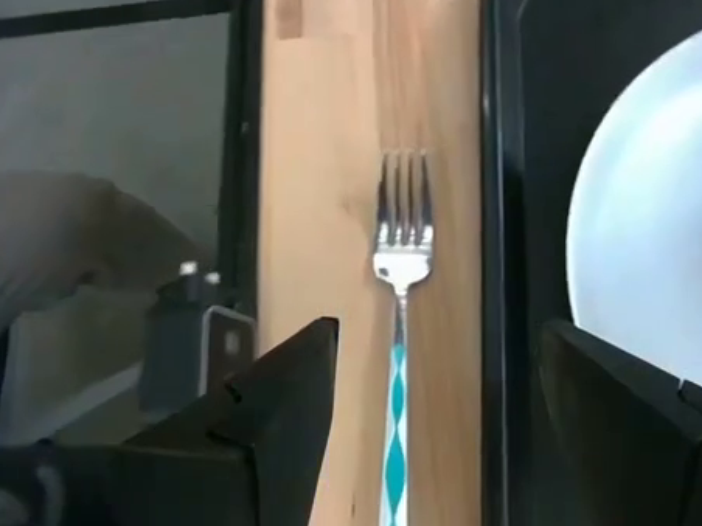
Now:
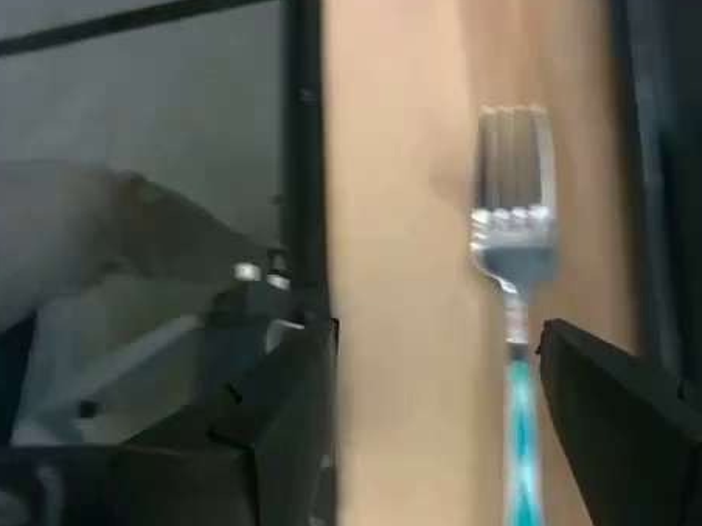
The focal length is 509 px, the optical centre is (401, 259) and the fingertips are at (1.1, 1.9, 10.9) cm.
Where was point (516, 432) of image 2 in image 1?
[396, 400]
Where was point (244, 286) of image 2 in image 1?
[184, 279]
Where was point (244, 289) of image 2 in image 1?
[184, 282]
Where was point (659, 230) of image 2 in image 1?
[505, 248]
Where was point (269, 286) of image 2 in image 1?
[204, 280]
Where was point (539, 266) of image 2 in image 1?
[420, 272]
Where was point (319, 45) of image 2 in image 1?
[259, 85]
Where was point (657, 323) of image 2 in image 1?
[500, 319]
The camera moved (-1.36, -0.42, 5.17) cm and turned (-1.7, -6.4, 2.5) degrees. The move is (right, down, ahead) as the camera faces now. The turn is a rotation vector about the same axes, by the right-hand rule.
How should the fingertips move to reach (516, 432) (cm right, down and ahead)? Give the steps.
In image 1: (396, 400)
Lens distortion: small
Corrected for the turn = (396, 400) rotated by (1.7, 6.4, -2.5) degrees = (459, 383)
Parallax in x = 459 - 516 = -57 px
Pixels from centre = 459 - 401 = 58 px
Depth = (focal length · move right - pixels from centre · move ahead) / parallax = (509 · (-1.36) - 58 · 5.17) / (-57) = (-692.24 - 299.86) / (-57) = -992.1 / (-57) = 17.4 cm
Right of the camera = (x - centre x) · depth / focal length = (516 - 401) · 17.4 / 509 = 3.9 cm
Down from the camera = (y - centre y) · depth / focal length = (432 - 259) · 17.4 / 509 = 5.9 cm
From the fingertips = (right, down, depth) - fingertips = (3.9, 5.9, 17.4) - (1.1, 1.9, 10.9) = (2.8, 4.0, 6.5) cm
Would closing now pinch that exact spot? no
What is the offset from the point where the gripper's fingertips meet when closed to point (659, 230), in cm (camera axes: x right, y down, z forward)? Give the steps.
In image 1: (505, 248)
Lens distortion: small
Corrected for the turn = (505, 248) rotated by (1.7, 6.4, -2.5) degrees = (565, 226)
Parallax in x = 565 - 659 = -94 px
Pixels from centre = 565 - 401 = 164 px
Depth = (focal length · move right - pixels from centre · move ahead) / parallax = (509 · (-1.36) - 164 · 5.17) / (-94) = (-692.24 - 847.88) / (-94) = -1540.12 / (-94) = 16.4 cm
Right of the camera = (x - centre x) · depth / focal length = (659 - 401) · 16.4 / 509 = 8.3 cm
Down from the camera = (y - centre y) · depth / focal length = (230 - 259) · 16.4 / 509 = -0.9 cm
From the fingertips = (right, down, depth) - fingertips = (8.3, -0.9, 16.4) - (1.1, 1.9, 10.9) = (7.2, -2.8, 5.5) cm
Would closing now pinch that exact spot? no
